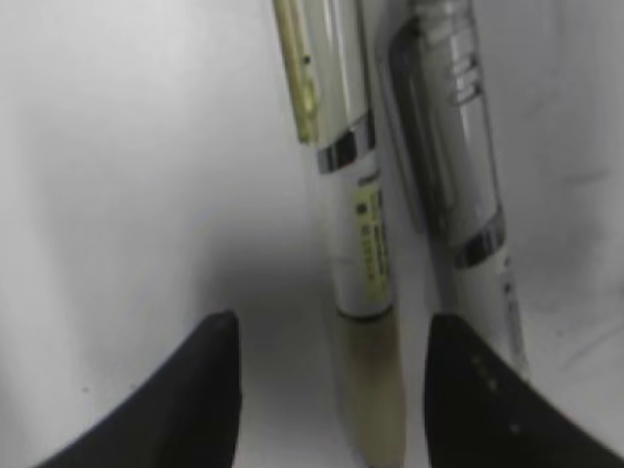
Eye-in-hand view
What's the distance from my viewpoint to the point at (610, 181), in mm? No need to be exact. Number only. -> 125
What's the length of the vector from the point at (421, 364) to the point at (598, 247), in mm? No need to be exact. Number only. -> 44
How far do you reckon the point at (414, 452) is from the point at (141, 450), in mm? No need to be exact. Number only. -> 93
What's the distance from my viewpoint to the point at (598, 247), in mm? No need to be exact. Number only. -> 131
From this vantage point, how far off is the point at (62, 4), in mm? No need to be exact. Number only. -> 112
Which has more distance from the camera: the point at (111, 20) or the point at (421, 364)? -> point at (421, 364)
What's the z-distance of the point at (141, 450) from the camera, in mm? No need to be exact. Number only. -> 78
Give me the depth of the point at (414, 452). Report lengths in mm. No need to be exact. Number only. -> 156
